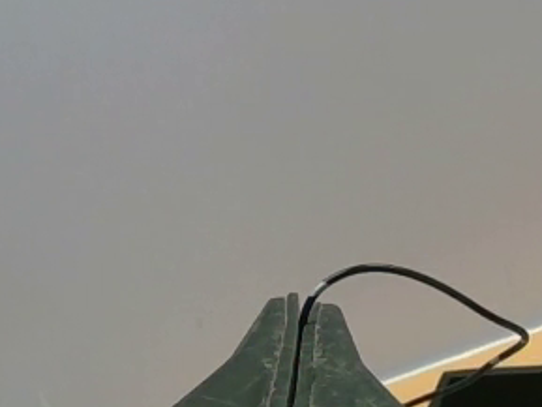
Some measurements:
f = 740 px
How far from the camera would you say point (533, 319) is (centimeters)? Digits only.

72.1

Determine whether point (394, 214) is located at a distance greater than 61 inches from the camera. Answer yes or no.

No

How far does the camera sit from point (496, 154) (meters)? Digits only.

0.671

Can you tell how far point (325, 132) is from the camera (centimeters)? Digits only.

66.2

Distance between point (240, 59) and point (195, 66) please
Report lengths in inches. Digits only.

1.5

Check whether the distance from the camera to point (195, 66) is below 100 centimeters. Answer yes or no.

Yes

